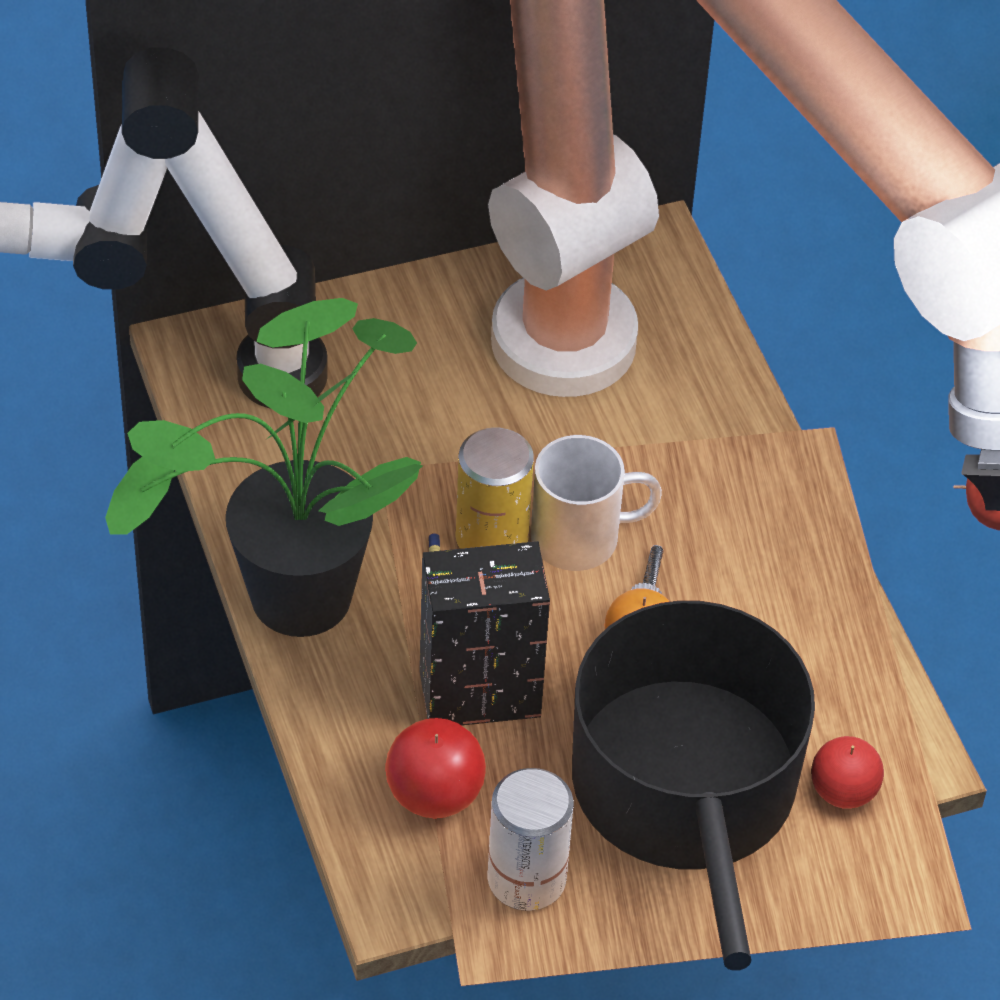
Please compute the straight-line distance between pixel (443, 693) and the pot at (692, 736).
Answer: 0.22 m
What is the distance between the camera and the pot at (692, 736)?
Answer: 2.78 m
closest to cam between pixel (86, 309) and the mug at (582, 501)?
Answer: The mug at (582, 501)
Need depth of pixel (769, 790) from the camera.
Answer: 2.64 m
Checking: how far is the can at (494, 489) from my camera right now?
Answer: 2.80 m
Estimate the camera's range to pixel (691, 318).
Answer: 3.09 m
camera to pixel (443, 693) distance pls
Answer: 2.74 m
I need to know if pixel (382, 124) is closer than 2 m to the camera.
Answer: Nope
